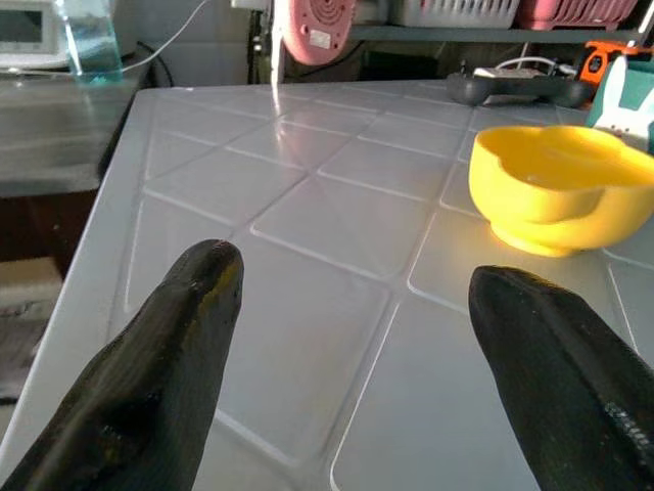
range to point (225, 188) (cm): 32
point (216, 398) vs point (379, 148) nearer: point (216, 398)
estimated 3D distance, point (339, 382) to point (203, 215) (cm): 17
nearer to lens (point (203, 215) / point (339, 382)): point (339, 382)
